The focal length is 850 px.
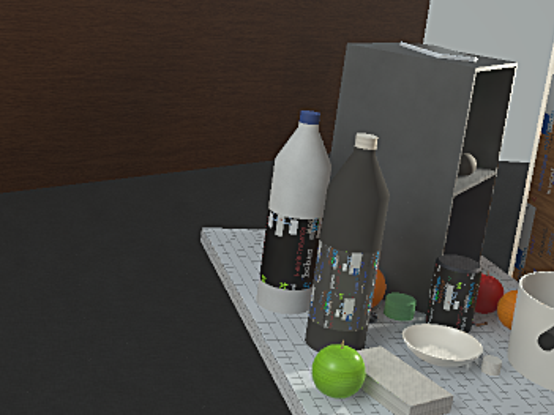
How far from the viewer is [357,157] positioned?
1.158 m

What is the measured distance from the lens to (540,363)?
1192mm

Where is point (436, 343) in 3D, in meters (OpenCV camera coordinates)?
(0.240, 0.203, 1.279)

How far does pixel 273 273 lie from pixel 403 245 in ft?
0.754

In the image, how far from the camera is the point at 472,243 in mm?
1592

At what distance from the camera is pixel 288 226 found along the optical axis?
1291 mm

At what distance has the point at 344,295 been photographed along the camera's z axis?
118.2 cm

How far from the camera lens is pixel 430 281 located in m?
1.384

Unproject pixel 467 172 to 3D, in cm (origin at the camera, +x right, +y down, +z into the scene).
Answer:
(33.1, -6.0, 145.2)

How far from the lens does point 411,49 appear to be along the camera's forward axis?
144.3 centimetres

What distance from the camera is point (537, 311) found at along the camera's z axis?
1188mm

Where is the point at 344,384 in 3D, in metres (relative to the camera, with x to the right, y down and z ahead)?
(0.085, 0.218, 1.065)

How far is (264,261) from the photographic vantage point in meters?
1.332
